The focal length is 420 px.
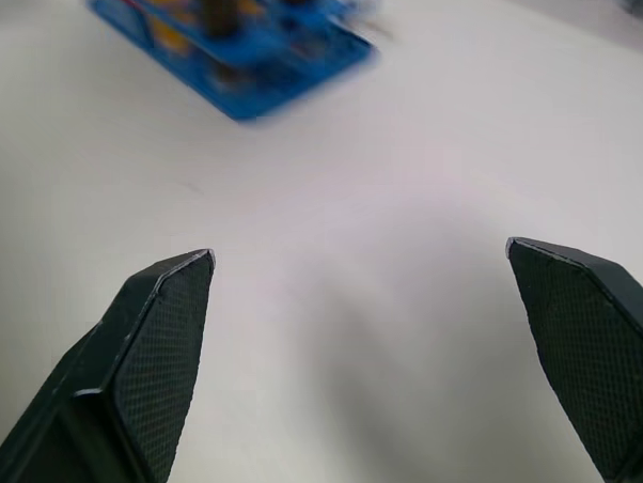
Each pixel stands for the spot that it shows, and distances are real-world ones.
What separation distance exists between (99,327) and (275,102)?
246 millimetres

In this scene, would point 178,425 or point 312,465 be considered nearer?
point 178,425

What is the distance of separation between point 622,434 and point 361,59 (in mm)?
315

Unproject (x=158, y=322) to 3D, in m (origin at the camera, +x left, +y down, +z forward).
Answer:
(0.027, 0.013, 0.069)

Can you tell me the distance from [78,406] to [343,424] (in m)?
0.112

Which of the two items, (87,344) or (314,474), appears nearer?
(87,344)

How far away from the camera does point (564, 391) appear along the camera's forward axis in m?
0.079

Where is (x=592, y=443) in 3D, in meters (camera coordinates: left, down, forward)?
(-0.045, 0.034, 0.071)

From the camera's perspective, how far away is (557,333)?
8.2 centimetres

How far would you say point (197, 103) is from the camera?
0.956 ft

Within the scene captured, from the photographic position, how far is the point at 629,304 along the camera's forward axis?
0.067 metres

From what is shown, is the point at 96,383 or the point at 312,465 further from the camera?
the point at 312,465

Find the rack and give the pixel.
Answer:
(250, 44)

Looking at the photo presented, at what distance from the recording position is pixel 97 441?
0.058 meters

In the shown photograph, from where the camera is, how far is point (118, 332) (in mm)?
63

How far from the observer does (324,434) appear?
0.483 feet

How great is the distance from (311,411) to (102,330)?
10.4 cm

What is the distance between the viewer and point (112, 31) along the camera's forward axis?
356 mm
